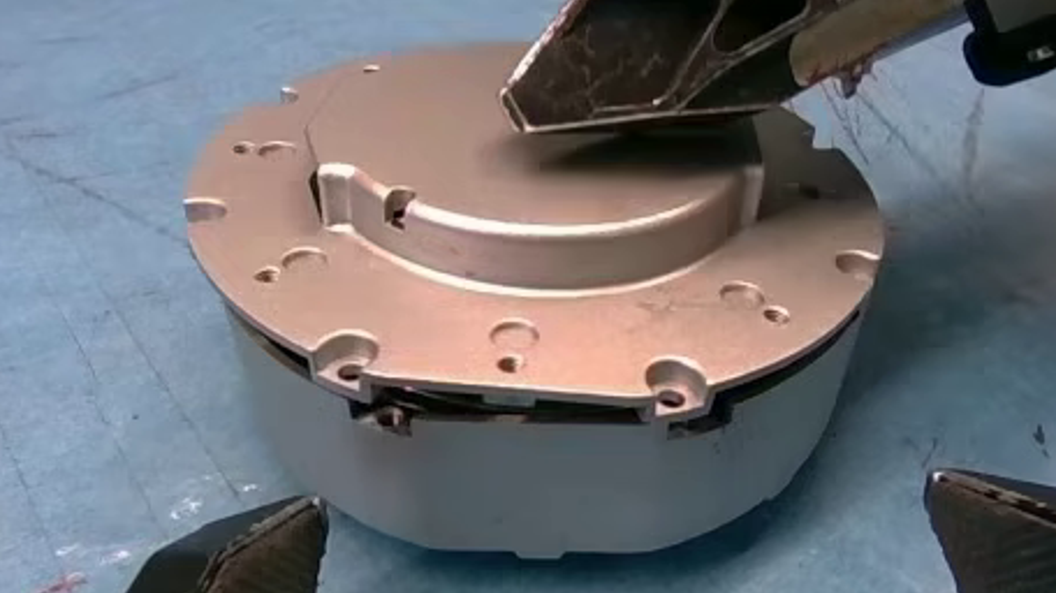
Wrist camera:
Side to side, the width of the motor housing is about 58mm.
The lid lies at a distance from the motor housing of about 30mm.
The estimated length of the motor housing is 90mm.
